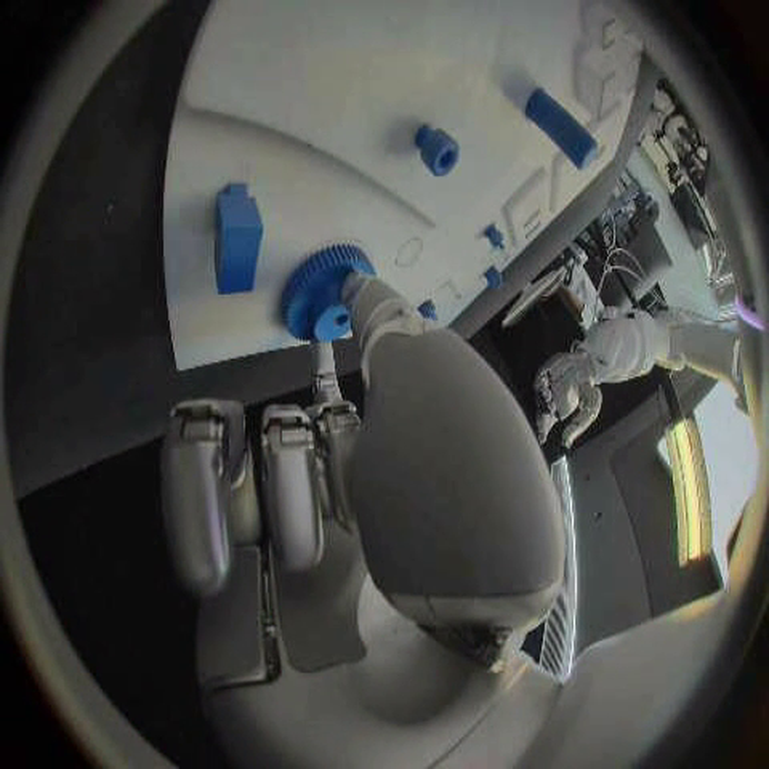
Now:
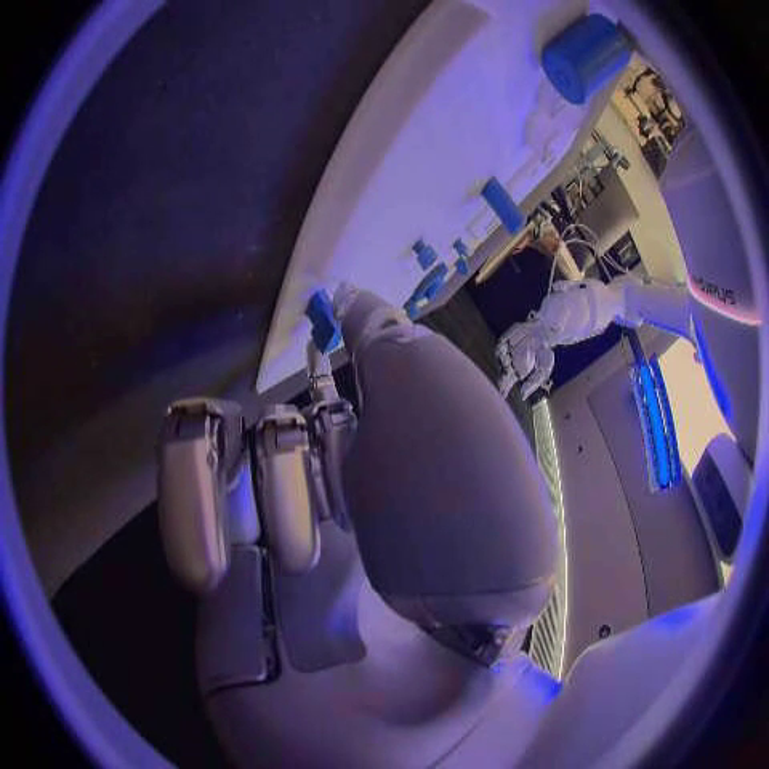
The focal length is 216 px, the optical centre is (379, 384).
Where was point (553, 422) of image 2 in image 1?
[572, 482]
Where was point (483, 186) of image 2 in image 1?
[529, 95]
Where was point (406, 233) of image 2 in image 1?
[398, 98]
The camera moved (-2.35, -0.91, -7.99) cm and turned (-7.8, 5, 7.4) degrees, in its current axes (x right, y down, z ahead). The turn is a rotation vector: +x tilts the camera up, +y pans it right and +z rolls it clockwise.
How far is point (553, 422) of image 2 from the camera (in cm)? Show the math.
Same point in image 1: (572, 482)
Lens distortion: too large to triangulate
Estimated depth: about 212.8 cm
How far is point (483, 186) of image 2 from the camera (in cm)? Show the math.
Same point in image 1: (529, 95)
Lens distortion: too large to triangulate
Estimated depth: about 12.3 cm
